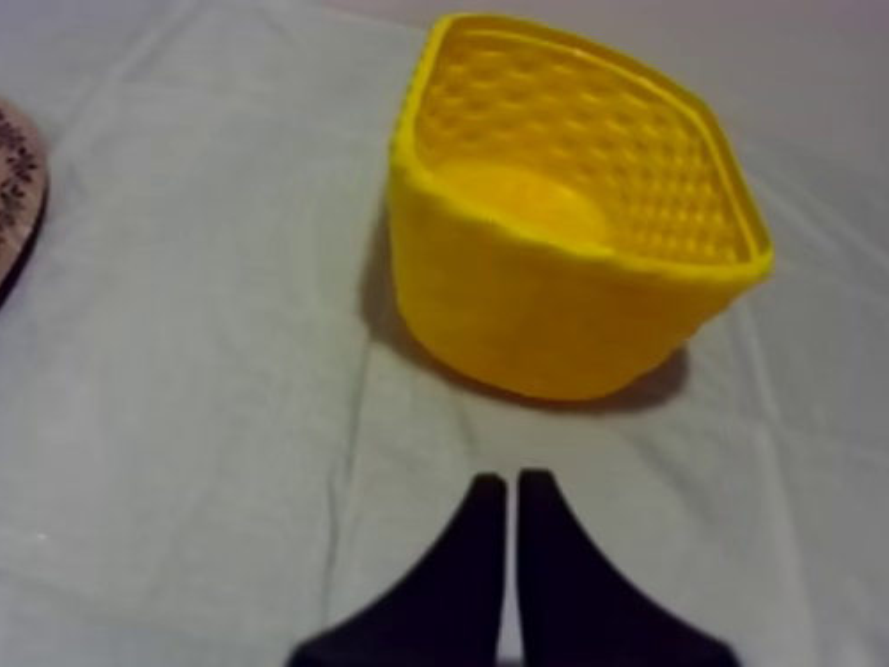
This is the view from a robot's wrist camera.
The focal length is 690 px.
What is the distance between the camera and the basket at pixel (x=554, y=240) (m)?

The camera is 0.239 m from the basket at pixel (x=554, y=240).

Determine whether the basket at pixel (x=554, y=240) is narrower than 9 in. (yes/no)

yes

